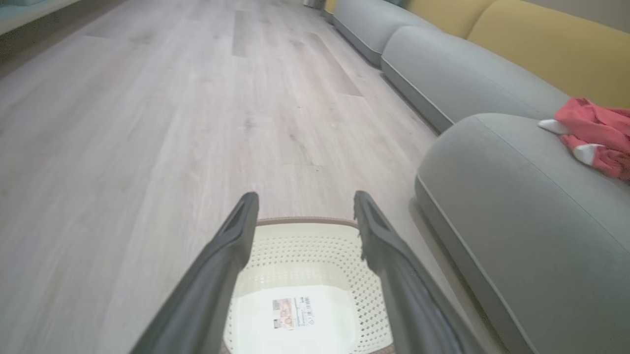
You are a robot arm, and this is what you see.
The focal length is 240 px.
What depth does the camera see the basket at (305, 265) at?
53.9 cm
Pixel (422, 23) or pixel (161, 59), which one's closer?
pixel (161, 59)
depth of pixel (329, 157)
90.1 cm
